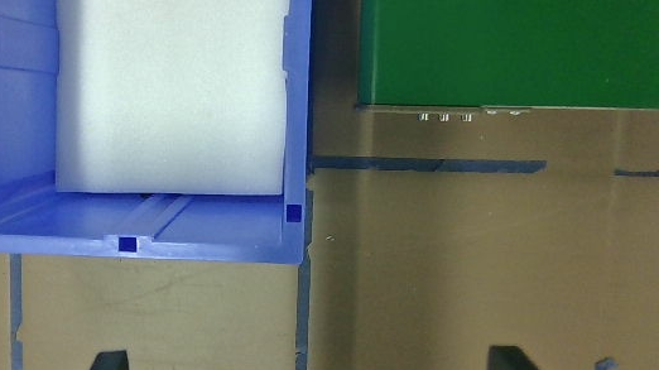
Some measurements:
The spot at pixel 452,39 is 7.0 cm above the work surface.
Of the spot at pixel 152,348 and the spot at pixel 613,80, the spot at pixel 152,348 is lower.
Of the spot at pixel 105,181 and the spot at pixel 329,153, the spot at pixel 329,153 is lower.
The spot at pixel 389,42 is 7.0 cm above the work surface.
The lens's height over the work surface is 46.5 cm.
